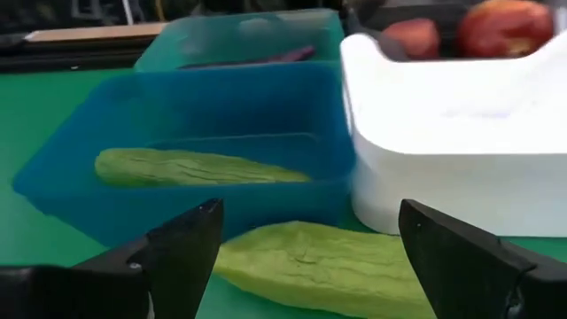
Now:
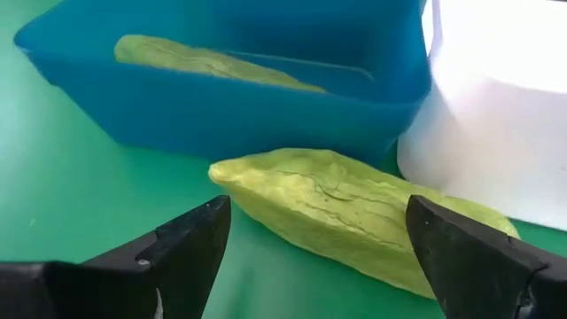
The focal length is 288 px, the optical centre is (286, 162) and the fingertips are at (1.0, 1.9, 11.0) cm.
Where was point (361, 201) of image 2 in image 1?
[326, 260]
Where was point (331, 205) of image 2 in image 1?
[303, 269]
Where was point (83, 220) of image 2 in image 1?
out of view
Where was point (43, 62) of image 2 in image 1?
[39, 201]
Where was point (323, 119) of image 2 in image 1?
[282, 200]
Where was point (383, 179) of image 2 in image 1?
[340, 236]
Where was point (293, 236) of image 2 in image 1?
[280, 297]
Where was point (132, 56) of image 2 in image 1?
[111, 168]
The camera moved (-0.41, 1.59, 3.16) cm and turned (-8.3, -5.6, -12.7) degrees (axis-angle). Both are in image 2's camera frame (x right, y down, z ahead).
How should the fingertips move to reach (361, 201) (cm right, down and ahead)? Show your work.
In image 1: (326, 260)
Lens distortion: small
Without the rotation = (326, 260) rotated by (8.3, 5.6, 12.7) degrees = (335, 226)
Parallax in x = 335 − 361 = -26 px
Pixels from centre = 335 − 286 = 49 px
Depth = (focal length × move right − pixels from centre × move ahead) / parallax = (288 × (-0.41) − 49 × 3.16) / (-26) = (-118.08 − 154.84) / (-26) = -272.92 / (-26) = 10.5 cm
Right of the camera = (x − centre x) × depth / focal length = (361 − 286) × 10.5 / 288 = 2.7 cm
Down from the camera = (y − centre y) × depth / focal length = (201 − 162) × 10.5 / 288 = 1.4 cm
From the fingertips = (right, down, depth) − fingertips = (2.7, 1.4, 10.5) − (1.0, 1.9, 11.0) = (1.7, -0.5, -0.5) cm
Between the fingers? yes
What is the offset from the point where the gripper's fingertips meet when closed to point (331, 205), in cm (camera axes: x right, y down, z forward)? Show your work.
In image 1: (303, 269)
Lens distortion: small
Without the rotation = (303, 269) rotated by (8.3, 5.6, 12.7) degrees = (311, 229)
Parallax in y = 229 − 205 = 24 px
Pixels from centre = 229 − 162 = 67 px
Depth = (focal length × move down − pixels from centre × move ahead) / parallax = (288 × 1.59 − 67 × 3.16) / 24 = (457.92 − 211.72) / 24 = 246.2 / 24 = 10.3 cm
Right of the camera = (x − centre x) × depth / focal length = (331 − 286) × 10.3 / 288 = 1.6 cm
Down from the camera = (y − centre y) × depth / focal length = (205 − 162) × 10.3 / 288 = 1.5 cm
From the fingertips = (right, down, depth) − fingertips = (1.6, 1.5, 10.3) − (1.0, 1.9, 11.0) = (0.6, -0.4, -0.7) cm
Between the fingers? yes
